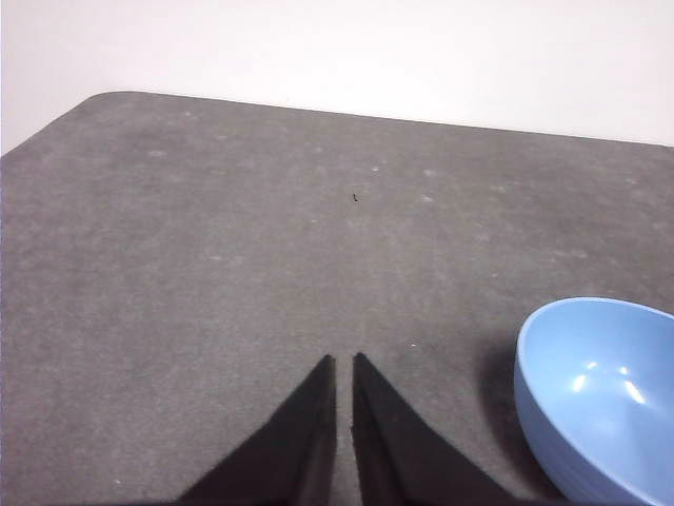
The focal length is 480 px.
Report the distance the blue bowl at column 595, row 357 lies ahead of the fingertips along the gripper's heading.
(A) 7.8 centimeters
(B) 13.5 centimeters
B
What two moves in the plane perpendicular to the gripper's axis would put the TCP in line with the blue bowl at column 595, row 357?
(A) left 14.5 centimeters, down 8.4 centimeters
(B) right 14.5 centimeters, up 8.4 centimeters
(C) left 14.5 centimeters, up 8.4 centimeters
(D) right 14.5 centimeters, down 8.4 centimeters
D
